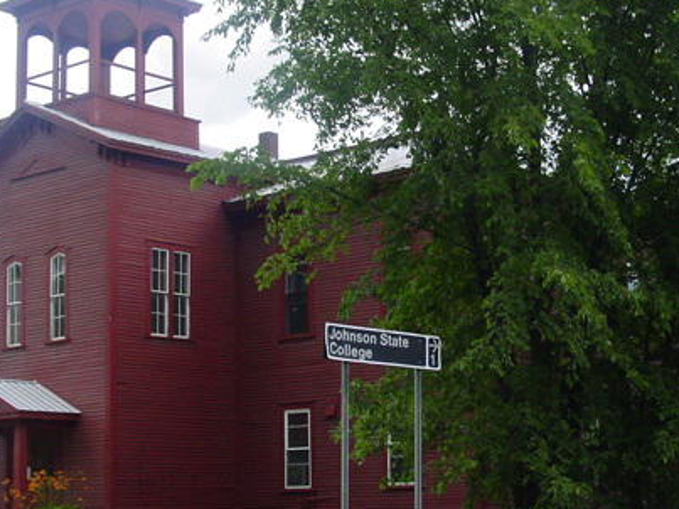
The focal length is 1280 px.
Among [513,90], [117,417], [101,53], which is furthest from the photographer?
[101,53]

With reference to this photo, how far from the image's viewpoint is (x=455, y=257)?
743 inches

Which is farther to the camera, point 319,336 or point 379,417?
point 319,336

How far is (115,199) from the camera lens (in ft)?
94.5

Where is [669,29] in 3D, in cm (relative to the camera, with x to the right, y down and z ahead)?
(452, -308, 1754)

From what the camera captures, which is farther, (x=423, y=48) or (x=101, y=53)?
(x=101, y=53)

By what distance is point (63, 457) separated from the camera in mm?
28878

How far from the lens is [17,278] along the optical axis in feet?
103

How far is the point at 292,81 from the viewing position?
18.1m

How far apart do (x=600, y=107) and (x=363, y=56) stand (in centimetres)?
336

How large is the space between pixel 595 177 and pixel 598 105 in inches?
96.8

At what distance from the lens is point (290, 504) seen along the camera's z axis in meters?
29.6

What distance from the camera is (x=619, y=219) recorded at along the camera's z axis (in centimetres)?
1640

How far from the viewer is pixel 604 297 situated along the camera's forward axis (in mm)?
15955

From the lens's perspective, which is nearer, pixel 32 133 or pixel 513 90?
pixel 513 90

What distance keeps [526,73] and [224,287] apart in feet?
50.6

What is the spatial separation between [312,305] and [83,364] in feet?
17.5

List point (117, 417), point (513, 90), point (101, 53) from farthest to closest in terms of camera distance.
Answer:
point (101, 53)
point (117, 417)
point (513, 90)

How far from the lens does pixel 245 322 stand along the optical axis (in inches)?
1228

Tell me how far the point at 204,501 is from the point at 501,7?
16978 mm

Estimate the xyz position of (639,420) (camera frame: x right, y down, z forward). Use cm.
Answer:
(412, 228, 1753)

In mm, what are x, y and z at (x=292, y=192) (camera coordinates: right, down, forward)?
(-720, -939, 19653)

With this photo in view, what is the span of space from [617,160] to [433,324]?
3982 millimetres
